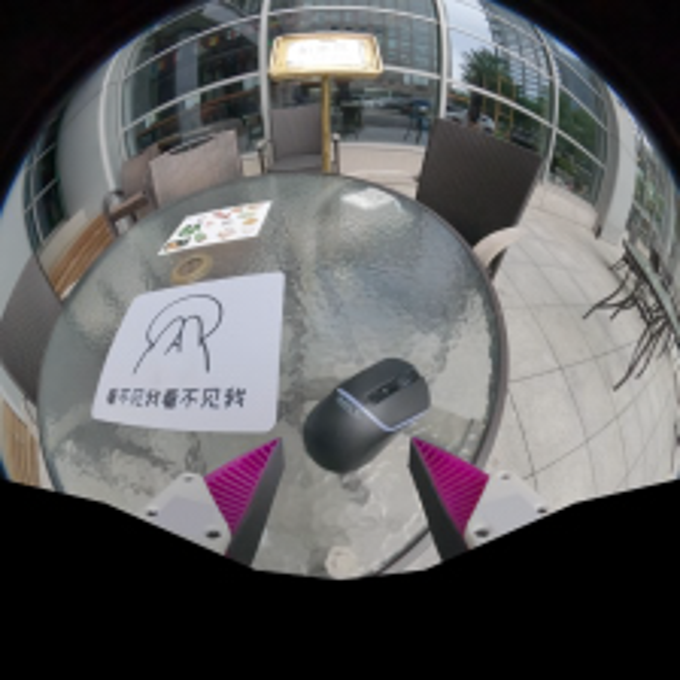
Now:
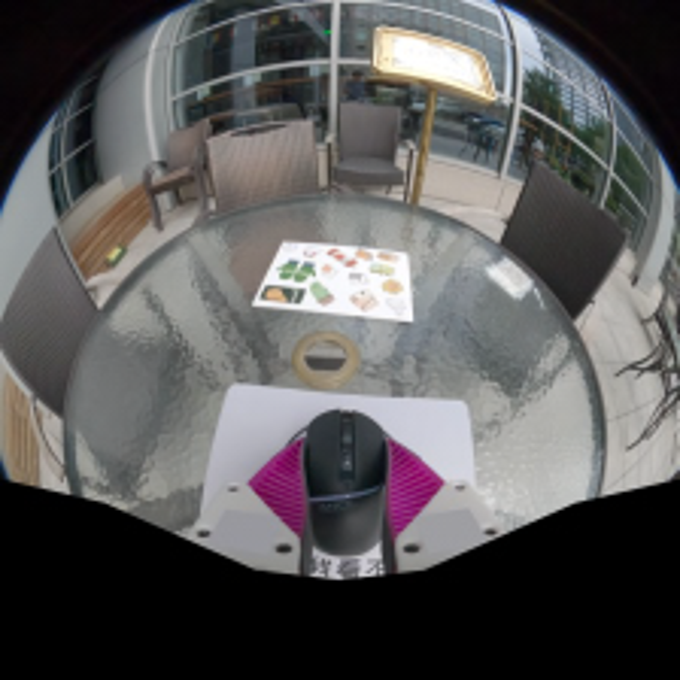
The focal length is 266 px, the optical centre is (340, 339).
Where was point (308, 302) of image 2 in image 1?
[190, 244]
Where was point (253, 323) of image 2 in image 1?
[155, 264]
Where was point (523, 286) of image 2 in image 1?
[380, 202]
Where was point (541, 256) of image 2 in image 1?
[455, 201]
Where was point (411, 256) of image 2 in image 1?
[275, 202]
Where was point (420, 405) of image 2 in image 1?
[245, 279]
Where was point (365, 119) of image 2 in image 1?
[295, 121]
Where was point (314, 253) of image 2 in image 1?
[204, 217]
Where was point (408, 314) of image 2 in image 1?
[254, 232]
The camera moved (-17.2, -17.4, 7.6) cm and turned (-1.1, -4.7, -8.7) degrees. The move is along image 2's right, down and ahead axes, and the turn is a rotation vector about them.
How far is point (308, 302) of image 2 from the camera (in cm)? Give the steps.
In image 1: (190, 244)
Lens distortion: too large to triangulate
Depth by eye ≈ 35.5 cm
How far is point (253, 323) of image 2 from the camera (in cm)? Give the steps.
In image 1: (155, 264)
Lens distortion: too large to triangulate
Depth by eye ≈ 33.4 cm
